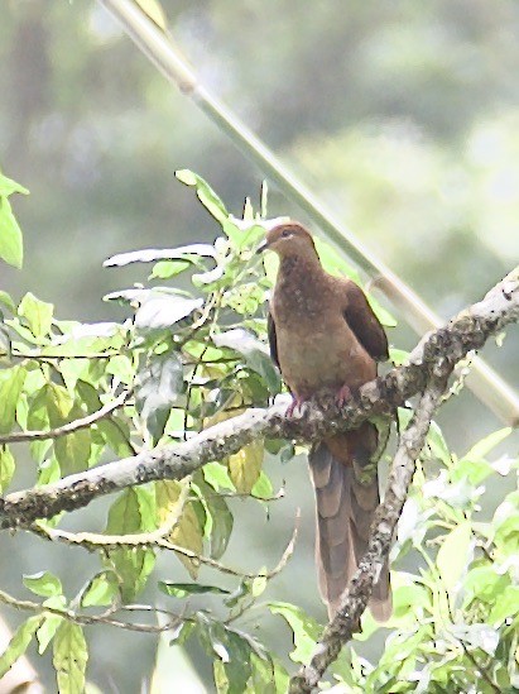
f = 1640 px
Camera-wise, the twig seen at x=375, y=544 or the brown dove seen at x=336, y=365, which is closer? The twig.
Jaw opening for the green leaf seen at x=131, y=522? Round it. 4 centimeters.
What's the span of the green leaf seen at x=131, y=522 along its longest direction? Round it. 10 centimeters.
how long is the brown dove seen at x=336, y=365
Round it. 38 centimeters.
